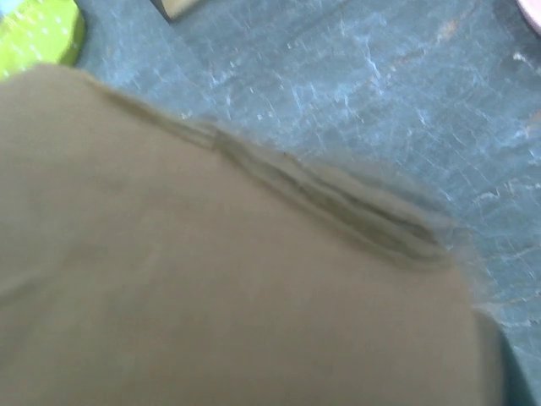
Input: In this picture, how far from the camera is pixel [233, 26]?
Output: Seen from the camera, pixel [233, 26] lies at a depth of 0.350 m.
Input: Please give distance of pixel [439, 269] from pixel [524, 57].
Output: distance from pixel [439, 269] to pixel [524, 57] is roughly 0.166 m
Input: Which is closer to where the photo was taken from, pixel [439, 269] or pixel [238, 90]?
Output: In this photo, of pixel [439, 269] and pixel [238, 90], the one closer to the camera is pixel [439, 269].
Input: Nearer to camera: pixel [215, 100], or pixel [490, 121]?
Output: Comparing how far pixel [215, 100] and pixel [490, 121] are from the camera, the nearer is pixel [490, 121].
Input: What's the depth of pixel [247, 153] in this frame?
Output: Relative to the camera, pixel [247, 153] sits at a depth of 0.287 m.
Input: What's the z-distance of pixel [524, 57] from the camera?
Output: Pixel [524, 57] is at a depth of 0.235 m.
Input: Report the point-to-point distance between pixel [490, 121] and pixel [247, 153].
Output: The distance of pixel [490, 121] from pixel [247, 153] is about 0.185 m.
